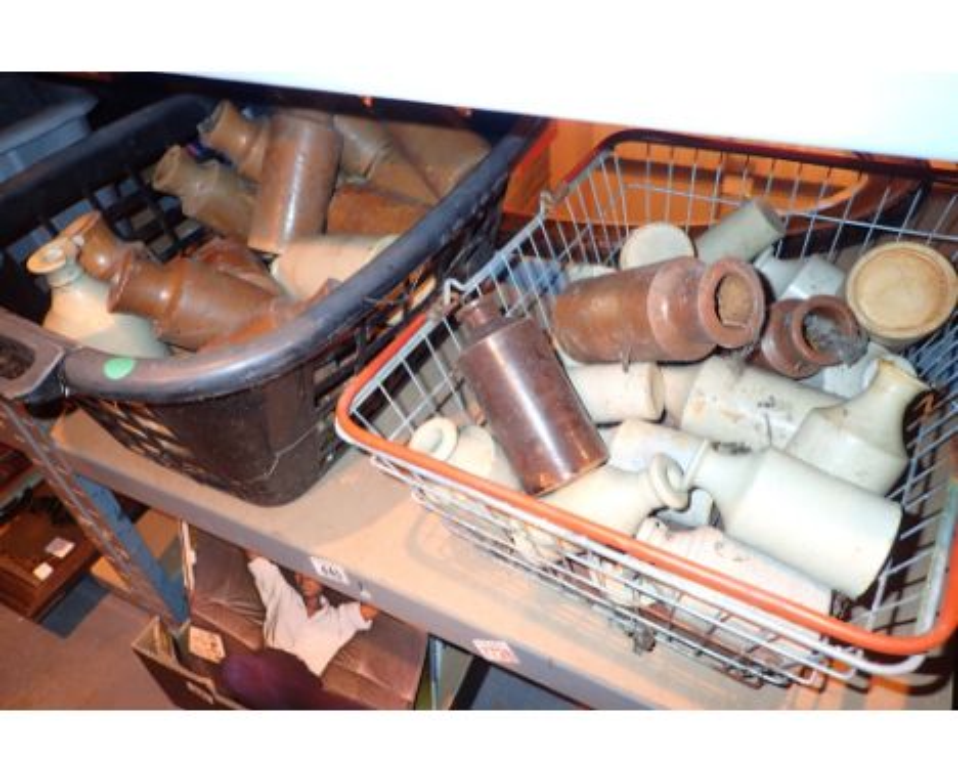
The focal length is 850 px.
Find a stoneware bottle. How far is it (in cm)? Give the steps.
Location: (799, 514)
Edge pixels: (692, 461), (887, 557)
Size in the image = √((887 - 692)² + (557 - 461)²) = 217 px
Physical size ≈ 13.0 cm
Depth = focal length · physical size / size in the image = 850 · 13.0 / 217 = 50.9 cm
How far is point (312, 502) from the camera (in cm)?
68.0
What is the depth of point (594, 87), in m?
0.334
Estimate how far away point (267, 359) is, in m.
0.507
